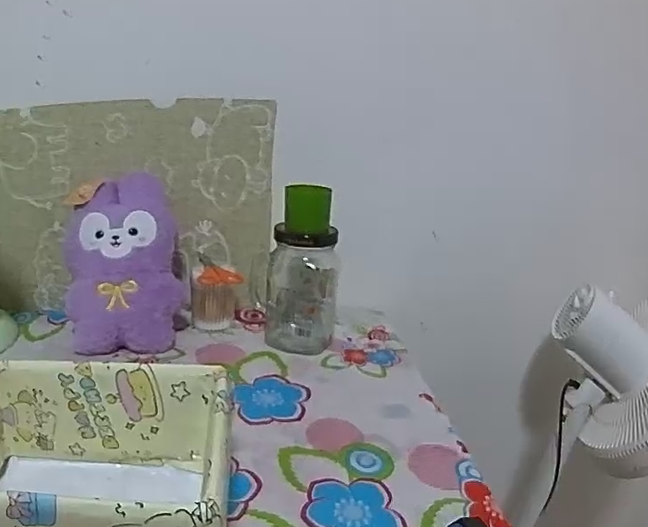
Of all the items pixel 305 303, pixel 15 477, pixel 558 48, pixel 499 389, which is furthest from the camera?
pixel 499 389

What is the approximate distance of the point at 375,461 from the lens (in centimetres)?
44.0

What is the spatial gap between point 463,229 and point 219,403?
0.529 m

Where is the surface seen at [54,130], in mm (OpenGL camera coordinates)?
(-333, 184, -624)

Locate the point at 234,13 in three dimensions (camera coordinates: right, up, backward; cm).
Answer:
(-9.7, 31.8, -62.9)

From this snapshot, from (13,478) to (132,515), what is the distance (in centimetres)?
19.3

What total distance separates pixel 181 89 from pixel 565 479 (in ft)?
3.270

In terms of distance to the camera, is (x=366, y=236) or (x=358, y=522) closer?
(x=358, y=522)

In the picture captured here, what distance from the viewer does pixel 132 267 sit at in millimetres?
580

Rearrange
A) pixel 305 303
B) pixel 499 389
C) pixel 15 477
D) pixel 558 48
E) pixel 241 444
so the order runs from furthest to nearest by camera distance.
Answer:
pixel 499 389 > pixel 558 48 > pixel 305 303 > pixel 241 444 > pixel 15 477

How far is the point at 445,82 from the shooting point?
2.306ft

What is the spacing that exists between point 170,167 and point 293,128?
0.536 feet

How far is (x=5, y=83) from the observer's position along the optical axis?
59.1 centimetres

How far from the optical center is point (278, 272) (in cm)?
60.8

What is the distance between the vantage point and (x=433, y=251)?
76.9 centimetres

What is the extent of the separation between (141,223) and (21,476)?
33.3cm

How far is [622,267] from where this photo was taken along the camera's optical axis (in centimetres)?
83.7

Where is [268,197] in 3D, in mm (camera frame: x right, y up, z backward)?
(-70, 87, -705)

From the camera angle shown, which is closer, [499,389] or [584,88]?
[584,88]

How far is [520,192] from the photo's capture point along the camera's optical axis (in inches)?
30.19

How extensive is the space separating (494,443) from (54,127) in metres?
0.855

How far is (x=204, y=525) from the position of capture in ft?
0.777

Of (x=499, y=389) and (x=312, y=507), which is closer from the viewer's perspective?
(x=312, y=507)
